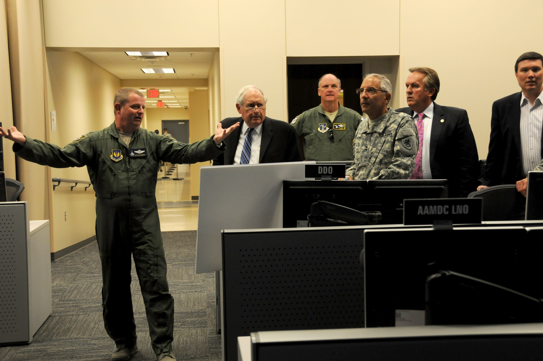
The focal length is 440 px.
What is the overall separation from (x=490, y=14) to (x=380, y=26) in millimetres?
1279

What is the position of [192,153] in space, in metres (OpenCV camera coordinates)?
(-0.45, -0.15, 2.50)

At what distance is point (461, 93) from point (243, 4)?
270 cm

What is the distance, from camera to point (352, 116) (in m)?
3.76

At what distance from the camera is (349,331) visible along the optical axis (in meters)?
0.67

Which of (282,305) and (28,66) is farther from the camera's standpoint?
(28,66)

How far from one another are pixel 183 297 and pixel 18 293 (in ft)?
4.23

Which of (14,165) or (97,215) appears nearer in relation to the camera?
(97,215)

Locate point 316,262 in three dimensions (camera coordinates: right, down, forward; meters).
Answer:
(0.15, 0.28, 1.50)

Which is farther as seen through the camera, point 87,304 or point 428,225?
point 87,304

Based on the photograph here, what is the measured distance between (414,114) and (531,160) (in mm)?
833

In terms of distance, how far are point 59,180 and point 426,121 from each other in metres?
3.94

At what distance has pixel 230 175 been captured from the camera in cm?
164

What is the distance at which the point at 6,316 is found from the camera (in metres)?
2.78

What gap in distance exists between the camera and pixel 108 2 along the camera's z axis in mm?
4840

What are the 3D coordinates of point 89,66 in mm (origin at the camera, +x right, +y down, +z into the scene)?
(-2701, -1694, 6570)

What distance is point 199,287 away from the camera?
3.99 metres

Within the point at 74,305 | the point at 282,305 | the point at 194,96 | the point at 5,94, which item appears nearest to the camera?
the point at 282,305

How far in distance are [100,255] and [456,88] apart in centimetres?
434

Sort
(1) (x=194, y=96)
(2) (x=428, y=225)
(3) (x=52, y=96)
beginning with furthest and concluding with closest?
(1) (x=194, y=96) > (3) (x=52, y=96) > (2) (x=428, y=225)

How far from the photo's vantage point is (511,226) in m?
0.92

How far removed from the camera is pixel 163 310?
2.48 m

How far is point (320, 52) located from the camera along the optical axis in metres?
5.05
